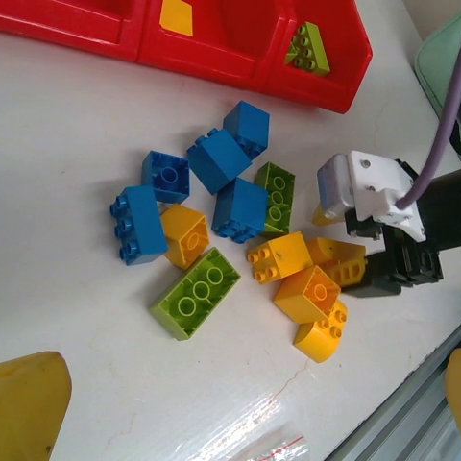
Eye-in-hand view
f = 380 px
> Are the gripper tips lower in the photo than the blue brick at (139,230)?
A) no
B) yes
B
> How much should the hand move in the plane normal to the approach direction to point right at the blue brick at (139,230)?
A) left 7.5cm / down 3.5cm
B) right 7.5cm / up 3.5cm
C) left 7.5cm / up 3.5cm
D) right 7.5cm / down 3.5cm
A
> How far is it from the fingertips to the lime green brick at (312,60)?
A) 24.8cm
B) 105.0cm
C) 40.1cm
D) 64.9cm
C
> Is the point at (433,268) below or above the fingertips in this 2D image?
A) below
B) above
B
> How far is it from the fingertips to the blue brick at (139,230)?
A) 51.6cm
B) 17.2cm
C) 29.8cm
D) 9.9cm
B
